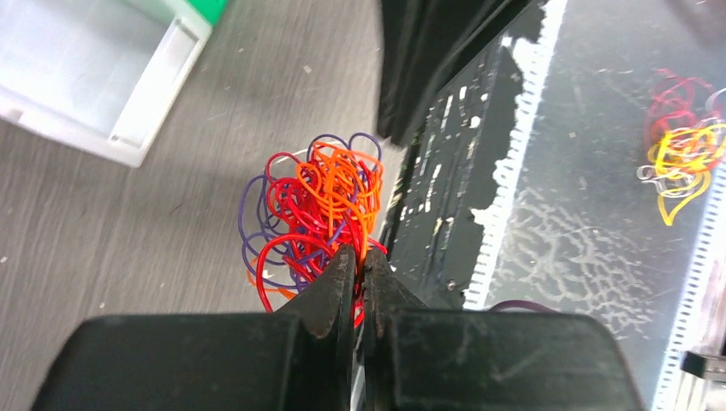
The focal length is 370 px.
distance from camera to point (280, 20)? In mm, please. 321
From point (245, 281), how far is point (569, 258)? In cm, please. 37.8
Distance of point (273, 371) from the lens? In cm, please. 3.2
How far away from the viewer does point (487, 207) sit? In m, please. 0.405
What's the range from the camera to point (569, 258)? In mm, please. 451
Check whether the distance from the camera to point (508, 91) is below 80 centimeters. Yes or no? Yes
